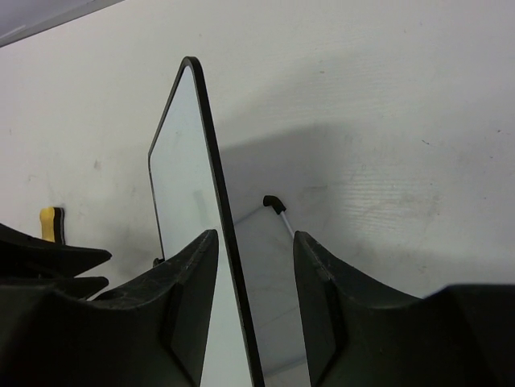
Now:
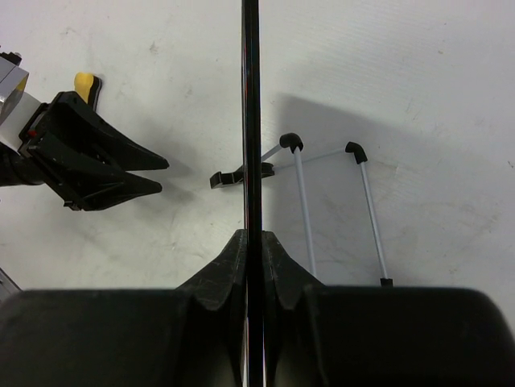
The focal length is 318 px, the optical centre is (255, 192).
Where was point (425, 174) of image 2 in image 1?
[355, 182]
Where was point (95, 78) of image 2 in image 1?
[56, 209]
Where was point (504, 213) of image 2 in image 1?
[443, 190]
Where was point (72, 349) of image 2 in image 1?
on the gripper
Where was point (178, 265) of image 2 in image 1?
hidden
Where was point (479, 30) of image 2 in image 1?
[344, 42]
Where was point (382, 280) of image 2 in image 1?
hidden
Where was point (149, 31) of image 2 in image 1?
[90, 152]
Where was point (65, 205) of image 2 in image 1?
hidden
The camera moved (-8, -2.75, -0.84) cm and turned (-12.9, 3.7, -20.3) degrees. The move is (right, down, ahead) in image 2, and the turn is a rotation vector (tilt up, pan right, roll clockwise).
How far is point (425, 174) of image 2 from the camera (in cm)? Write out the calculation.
Same point in image 1: (355, 182)
Lens distortion: small
Corrected for the turn = (355, 182) rotated by (12.9, -3.7, 20.3) degrees = (345, 143)
Disparity in x = 345 - 425 = -80 px
Pixels from centre = 345 - 255 = 90 px
Depth = (focal length × move right - pixels from centre × move ahead) / disparity = (318 × (-8) - 90 × (-0.84)) / (-80) = (-2544 - (-75.6)) / (-80) = -2468.4 / (-80) = 30.9 cm
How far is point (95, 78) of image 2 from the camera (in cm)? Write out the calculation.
Same point in image 1: (56, 209)
Lens distortion: small
Corrected for the turn = (56, 209) rotated by (12.9, -3.7, 20.3) degrees = (38, 57)
Disparity in x = 38 - 95 = -57 px
Pixels from centre = 38 - 255 = -217 px
Depth = (focal length × move right - pixels from centre × move ahead) / disparity = (318 × (-8) - (-217) × (-0.84)) / (-57) = (-2544 - 182.28) / (-57) = -2726.28 / (-57) = 47.8 cm
